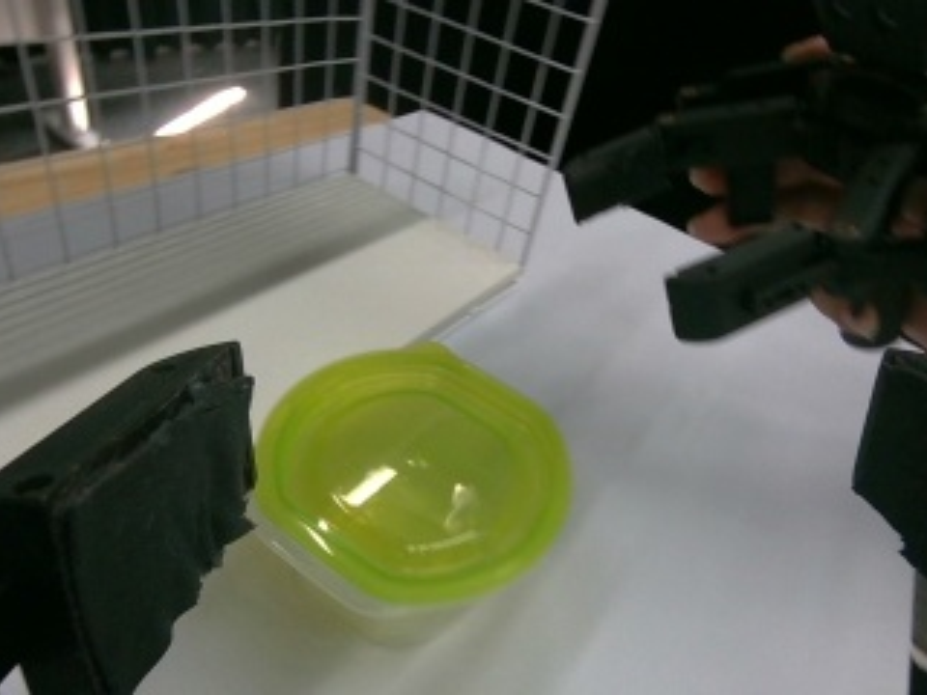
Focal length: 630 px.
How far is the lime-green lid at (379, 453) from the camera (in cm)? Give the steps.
Physical size ~ 10.0 cm
Endpoints: (288, 397), (539, 553)
Size in the image = sqrt((539 - 288)**2 + (553 - 397)**2) = 296 px
Depth = focal length * physical size / size in the image = 630 * 10.0 / 296 = 21.3 cm
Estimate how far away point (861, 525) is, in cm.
32.4
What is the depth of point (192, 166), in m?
0.470
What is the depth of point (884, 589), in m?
0.295
